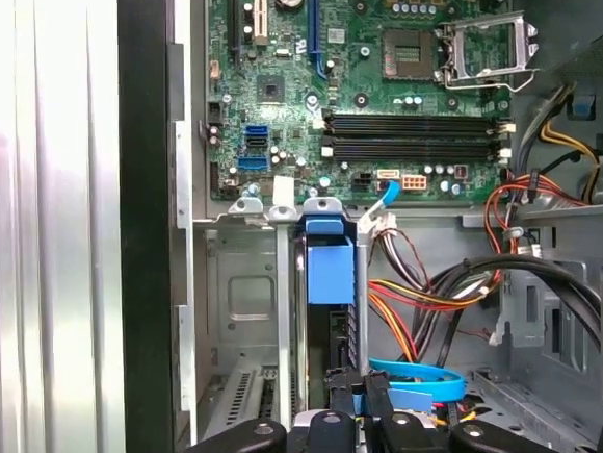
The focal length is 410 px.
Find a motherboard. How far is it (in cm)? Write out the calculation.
Location: (329, 98)
Opposite edges: (208, 94), (508, 94)
Size in the image = 508 − 208 = 300 px
Real size ≈ 24.2 cm
Distance = focal length × real size / size in the image = 410 × 24.2 / 300 = 33.1 cm
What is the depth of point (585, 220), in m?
0.252
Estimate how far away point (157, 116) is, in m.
0.162
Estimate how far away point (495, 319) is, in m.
0.355
